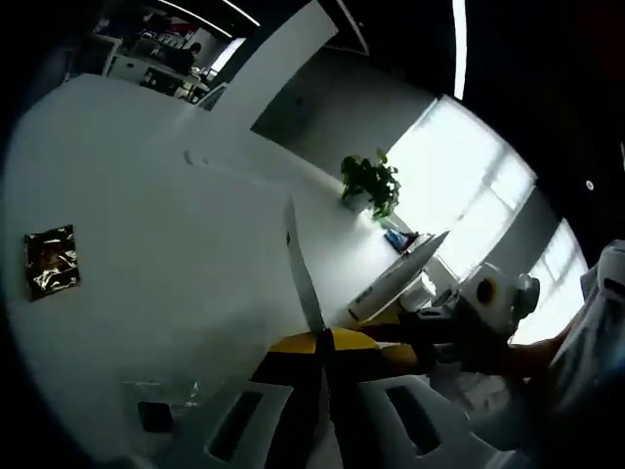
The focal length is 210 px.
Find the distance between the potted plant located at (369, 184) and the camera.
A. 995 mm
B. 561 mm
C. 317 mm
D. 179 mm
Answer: A
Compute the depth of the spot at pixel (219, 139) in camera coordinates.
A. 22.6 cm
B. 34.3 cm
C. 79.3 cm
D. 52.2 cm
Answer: D
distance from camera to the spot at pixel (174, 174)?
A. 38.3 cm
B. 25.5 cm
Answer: B
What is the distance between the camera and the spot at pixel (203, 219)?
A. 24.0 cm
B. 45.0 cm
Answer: A
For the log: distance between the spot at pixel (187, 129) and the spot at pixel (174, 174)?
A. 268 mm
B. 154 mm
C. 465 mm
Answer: A
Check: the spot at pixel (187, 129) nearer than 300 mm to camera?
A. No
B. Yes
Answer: A
